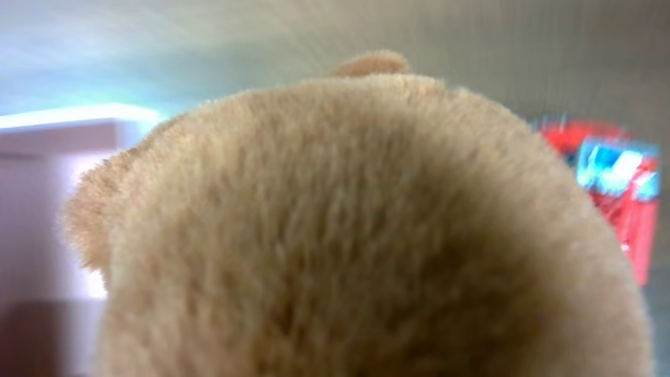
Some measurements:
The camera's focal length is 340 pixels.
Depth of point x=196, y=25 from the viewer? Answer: 27.8 centimeters.
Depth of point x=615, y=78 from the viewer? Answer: 24.6 centimeters.
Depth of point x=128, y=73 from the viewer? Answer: 28.2 centimeters.
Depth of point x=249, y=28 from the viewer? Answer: 27.3 centimeters.
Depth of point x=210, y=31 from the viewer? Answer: 27.6 centimeters.
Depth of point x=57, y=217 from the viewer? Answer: 28.1 centimeters.
